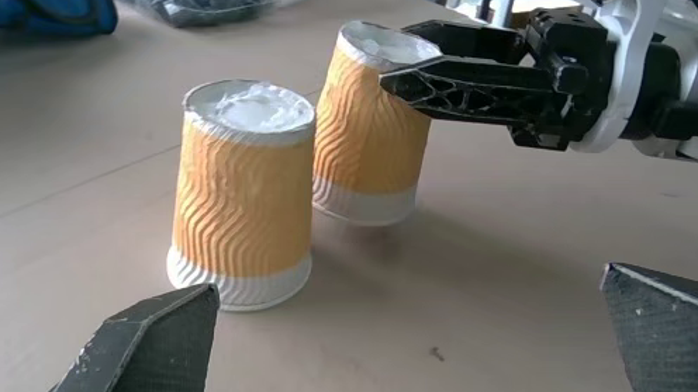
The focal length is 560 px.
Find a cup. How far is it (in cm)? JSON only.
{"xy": [245, 166], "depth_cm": 21.7}
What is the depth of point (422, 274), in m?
0.30
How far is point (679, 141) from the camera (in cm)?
25.8
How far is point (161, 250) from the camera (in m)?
0.27
